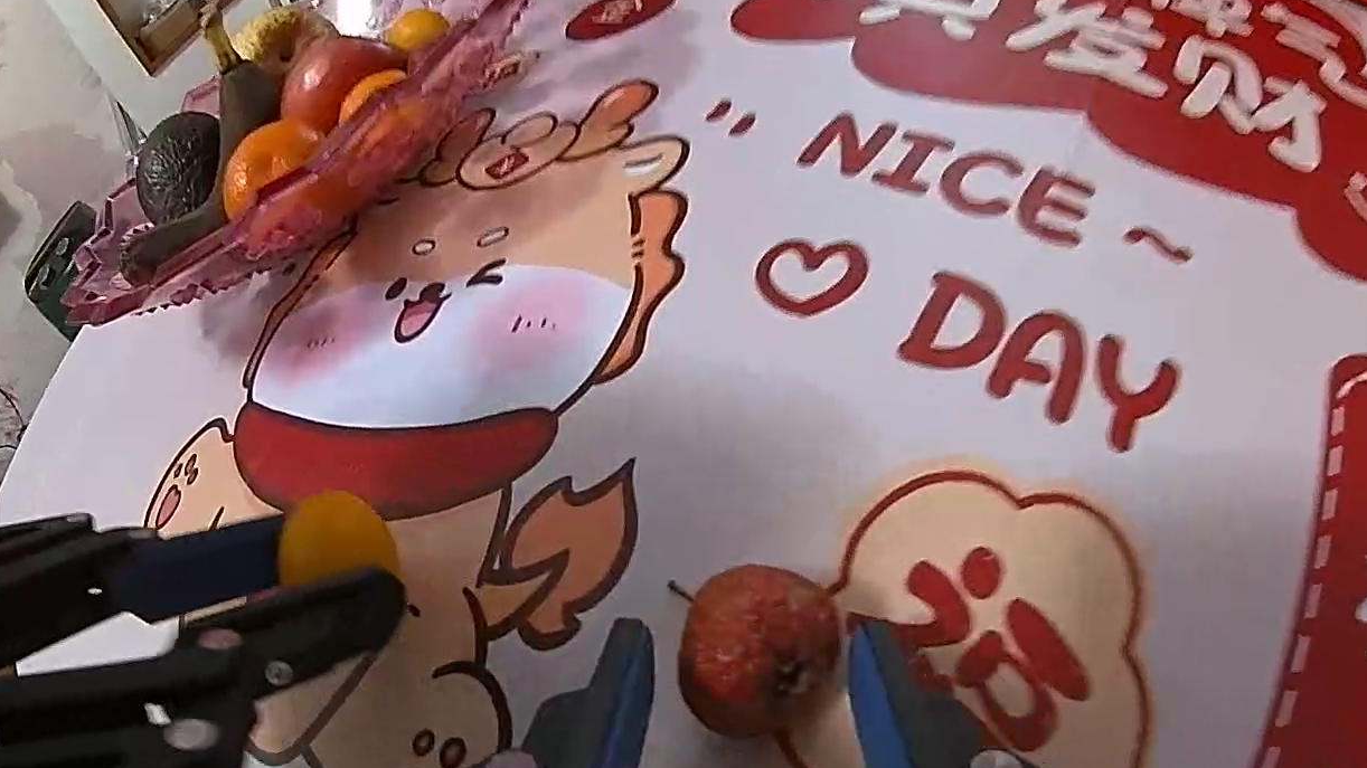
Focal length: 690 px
Mirror the photo across its vertical centre line. From the red apple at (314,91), which way is the reddish fruit at (762,631) now, right or left? Answer: Left.
First claim: the red apple is not nearer the camera than the reddish fruit at (762,631). Second claim: the reddish fruit at (762,631) is not nearer the camera than the red apple. Which is accurate, the second claim or the first claim? Answer: The first claim.
Is it wrong to say that the red apple sits left of the reddish fruit at (762,631) from the camera's point of view? Answer: No.
Scrolling through this picture from its upper end, which of the reddish fruit at (762,631) or the red apple do you come across first? Answer: The red apple.
Suppose someone stood far beyond both objects, looking straight back toward the camera. Which would be nearer to them, the reddish fruit at (762,631) or the red apple? Answer: The red apple.
